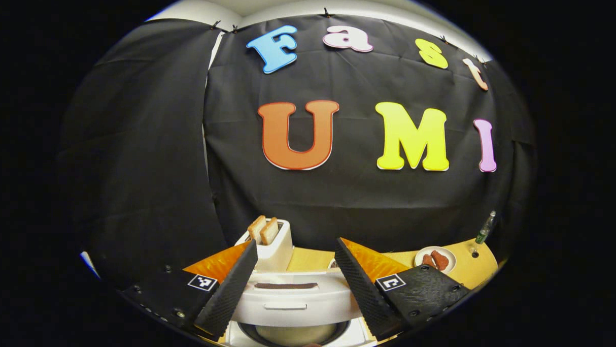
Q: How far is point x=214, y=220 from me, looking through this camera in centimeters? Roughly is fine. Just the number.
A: 65
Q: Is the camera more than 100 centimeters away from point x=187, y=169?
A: No.
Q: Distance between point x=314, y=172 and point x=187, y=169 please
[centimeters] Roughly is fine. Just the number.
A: 52
